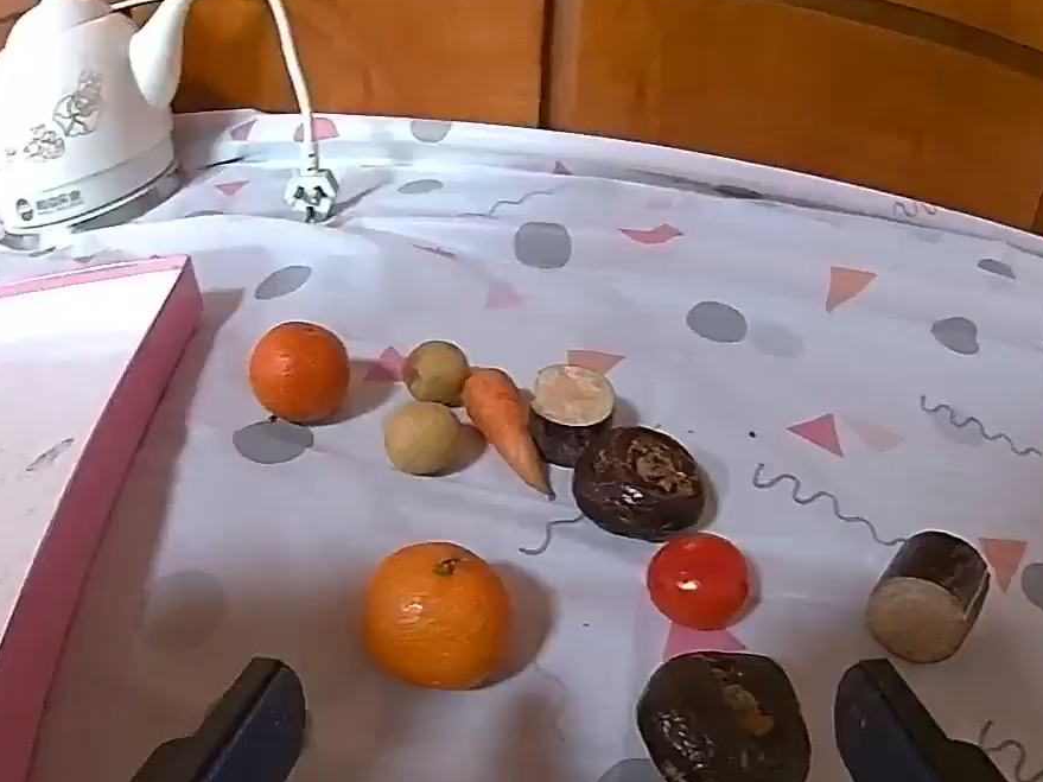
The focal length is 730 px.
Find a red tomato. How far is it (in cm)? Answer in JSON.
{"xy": [700, 580], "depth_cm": 20.6}
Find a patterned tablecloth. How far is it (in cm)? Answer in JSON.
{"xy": [998, 401], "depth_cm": 32.5}
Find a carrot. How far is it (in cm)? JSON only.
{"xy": [507, 426], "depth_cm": 26.1}
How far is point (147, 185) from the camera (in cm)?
43.1
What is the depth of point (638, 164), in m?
0.470
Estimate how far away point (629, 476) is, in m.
0.235
